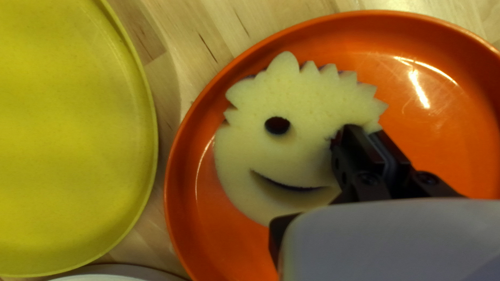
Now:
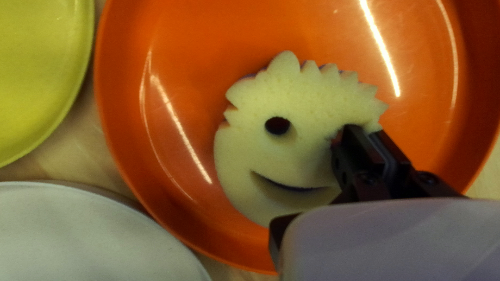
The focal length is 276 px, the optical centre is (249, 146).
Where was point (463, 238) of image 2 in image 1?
on the gripper
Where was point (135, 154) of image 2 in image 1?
[187, 249]
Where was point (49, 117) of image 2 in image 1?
[117, 221]
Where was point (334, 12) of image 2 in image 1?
hidden
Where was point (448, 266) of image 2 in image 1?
on the gripper
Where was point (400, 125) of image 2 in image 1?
hidden
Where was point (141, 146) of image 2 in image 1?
[191, 241]
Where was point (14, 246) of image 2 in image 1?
out of view
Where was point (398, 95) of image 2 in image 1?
hidden
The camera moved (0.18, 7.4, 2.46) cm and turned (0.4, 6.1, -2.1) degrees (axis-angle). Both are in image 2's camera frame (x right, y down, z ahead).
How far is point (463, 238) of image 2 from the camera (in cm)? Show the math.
Match in image 1: it moves with the camera, so can't triangulate
Estimated depth ≈ 6.7 cm
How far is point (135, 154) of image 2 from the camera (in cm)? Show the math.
Match in image 1: (187, 249)
Lens distortion: small
With the camera's turn undone = (187, 249) rotated by (-0.4, -6.1, 2.1) degrees = (151, 251)
Shift in y = 251 − 154 = 97 px
Pixels from centre = 251 − 146 = 105 px
Depth = (focal length × move down − pixels from centre × move ahead) / shift = (276 × 7.4 − 105 × 2.46) / 97 = (2042.4 − 258.3) / 97 = 1784.1 / 97 = 18.4 cm
